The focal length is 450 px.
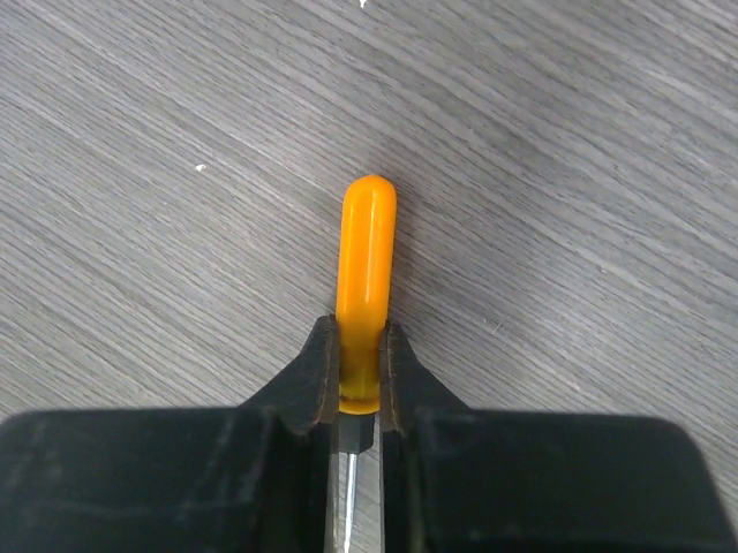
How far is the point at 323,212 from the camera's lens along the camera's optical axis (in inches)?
5.63

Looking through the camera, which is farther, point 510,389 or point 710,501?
point 510,389

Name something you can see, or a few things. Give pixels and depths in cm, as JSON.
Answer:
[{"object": "orange-handled screwdriver", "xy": [368, 248], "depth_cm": 12.9}]

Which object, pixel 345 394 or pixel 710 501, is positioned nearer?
pixel 710 501

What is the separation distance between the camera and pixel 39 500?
0.029 metres

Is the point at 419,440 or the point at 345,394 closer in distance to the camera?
the point at 419,440

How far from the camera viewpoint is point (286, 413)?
0.247ft

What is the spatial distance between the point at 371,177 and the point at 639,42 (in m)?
0.079

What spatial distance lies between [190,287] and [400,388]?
0.099 meters

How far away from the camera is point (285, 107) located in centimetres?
13.7

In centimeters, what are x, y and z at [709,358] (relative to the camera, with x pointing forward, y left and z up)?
(13.4, -10.2, -2.5)

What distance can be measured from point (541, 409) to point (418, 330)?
0.050 m

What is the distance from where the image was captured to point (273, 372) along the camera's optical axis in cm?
16.0

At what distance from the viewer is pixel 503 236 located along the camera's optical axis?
0.445 feet

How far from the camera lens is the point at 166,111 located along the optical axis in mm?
144

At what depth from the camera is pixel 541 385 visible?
14.4cm

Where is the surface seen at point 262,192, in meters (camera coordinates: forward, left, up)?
(0.145, 0.035, 0.027)

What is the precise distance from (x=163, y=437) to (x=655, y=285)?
0.461 feet
